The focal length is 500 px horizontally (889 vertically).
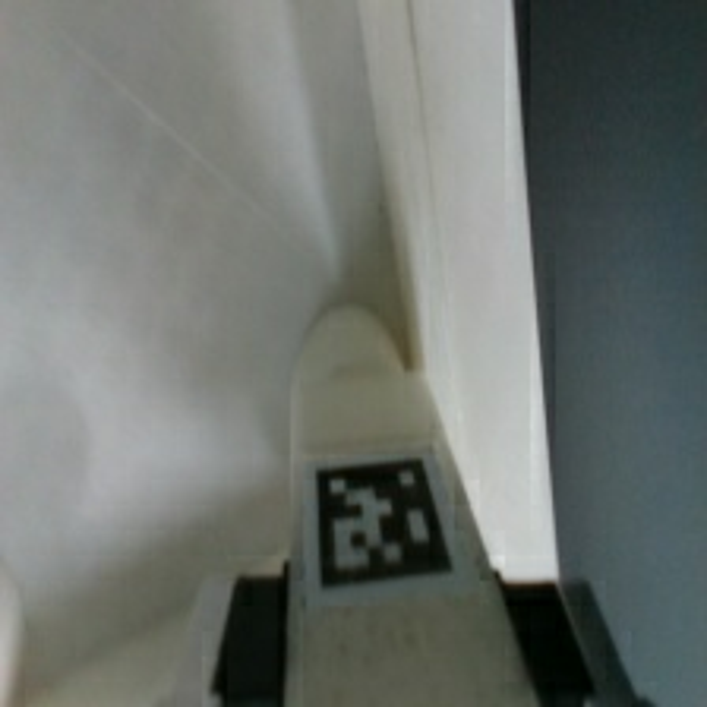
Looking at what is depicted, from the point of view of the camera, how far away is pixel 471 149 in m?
0.10

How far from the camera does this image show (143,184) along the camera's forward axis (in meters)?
0.12

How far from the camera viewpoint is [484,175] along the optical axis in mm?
106

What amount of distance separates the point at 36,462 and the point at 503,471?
0.12 meters

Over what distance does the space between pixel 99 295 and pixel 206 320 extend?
0.086ft

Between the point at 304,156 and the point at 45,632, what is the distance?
0.347 feet

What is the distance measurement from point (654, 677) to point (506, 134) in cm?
14.2

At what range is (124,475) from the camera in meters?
0.14

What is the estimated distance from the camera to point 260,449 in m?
0.14

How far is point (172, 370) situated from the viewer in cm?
13.2

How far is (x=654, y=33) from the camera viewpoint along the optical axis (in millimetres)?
136

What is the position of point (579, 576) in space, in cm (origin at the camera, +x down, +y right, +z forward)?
(4.3, 7.4, 16.7)

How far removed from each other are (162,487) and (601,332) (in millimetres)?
130

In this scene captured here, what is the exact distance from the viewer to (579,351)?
15.1cm

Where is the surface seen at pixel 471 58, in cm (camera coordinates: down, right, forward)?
(-3.3, 2.3, 10.1)

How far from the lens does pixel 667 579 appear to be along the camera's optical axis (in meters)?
0.17

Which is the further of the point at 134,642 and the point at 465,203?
the point at 134,642

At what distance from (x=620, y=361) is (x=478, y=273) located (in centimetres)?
7.0

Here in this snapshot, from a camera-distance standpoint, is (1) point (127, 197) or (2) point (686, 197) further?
(2) point (686, 197)

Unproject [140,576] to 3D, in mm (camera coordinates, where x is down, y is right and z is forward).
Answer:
(36, -62, 142)

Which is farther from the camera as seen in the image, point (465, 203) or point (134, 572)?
point (134, 572)
